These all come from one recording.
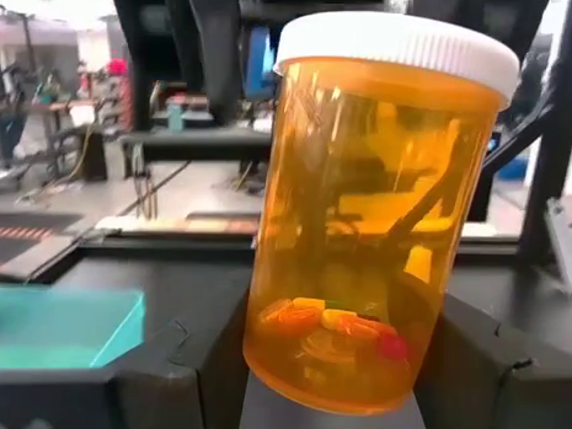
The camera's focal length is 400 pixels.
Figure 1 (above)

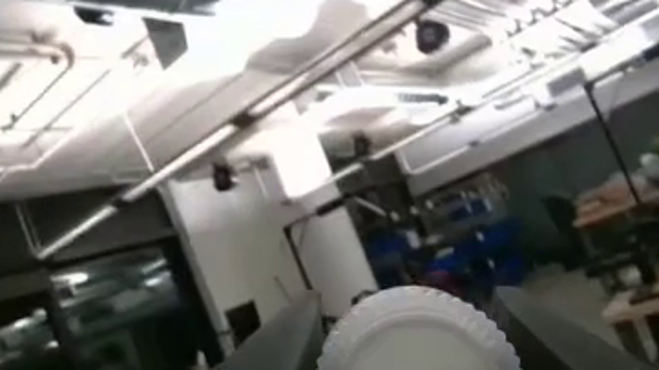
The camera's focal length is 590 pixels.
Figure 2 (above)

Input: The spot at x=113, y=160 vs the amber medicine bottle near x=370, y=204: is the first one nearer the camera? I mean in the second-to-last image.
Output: No.
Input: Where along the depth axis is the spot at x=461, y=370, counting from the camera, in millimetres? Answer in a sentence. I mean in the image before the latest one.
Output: The spot at x=461, y=370 sits 70 millimeters from the camera.
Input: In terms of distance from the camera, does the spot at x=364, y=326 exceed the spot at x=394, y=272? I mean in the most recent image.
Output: No.
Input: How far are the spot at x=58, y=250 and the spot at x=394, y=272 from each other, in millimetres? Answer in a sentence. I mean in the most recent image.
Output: In the real scene, the spot at x=58, y=250 and the spot at x=394, y=272 are separated by 2795 millimeters, point to point.
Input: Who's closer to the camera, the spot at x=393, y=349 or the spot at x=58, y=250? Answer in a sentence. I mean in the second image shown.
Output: Of the spot at x=393, y=349 and the spot at x=58, y=250, the one in front from the camera's view is the spot at x=393, y=349.
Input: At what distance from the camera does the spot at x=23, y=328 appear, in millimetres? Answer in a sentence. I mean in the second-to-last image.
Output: Measured from the camera, the spot at x=23, y=328 is 408 millimeters away.
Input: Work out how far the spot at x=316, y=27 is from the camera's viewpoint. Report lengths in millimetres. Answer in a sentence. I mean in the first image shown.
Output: The spot at x=316, y=27 is at a depth of 66 millimeters.
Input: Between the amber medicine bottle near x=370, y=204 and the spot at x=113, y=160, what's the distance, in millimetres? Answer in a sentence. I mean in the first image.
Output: The estimated distance from the spot at x=113, y=160 to the amber medicine bottle near x=370, y=204 is 4595 millimeters.
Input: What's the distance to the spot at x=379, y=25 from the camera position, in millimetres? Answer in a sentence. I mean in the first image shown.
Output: Measured from the camera, the spot at x=379, y=25 is 61 millimeters away.
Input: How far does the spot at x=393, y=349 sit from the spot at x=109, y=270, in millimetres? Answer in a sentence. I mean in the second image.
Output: The distance separating the spot at x=109, y=270 and the spot at x=393, y=349 is roughly 5462 millimeters.
